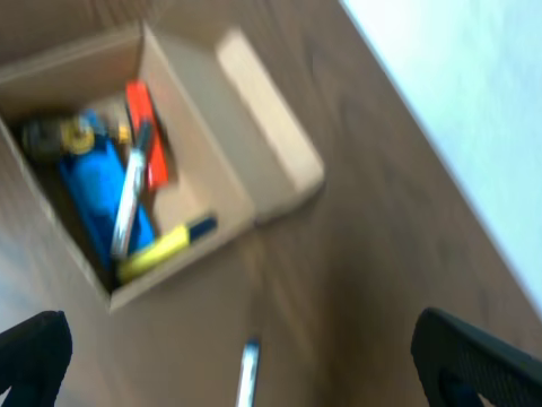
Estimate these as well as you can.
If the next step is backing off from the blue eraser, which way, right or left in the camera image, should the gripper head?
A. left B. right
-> B. right
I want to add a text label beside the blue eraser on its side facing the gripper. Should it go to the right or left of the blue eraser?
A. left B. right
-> B. right
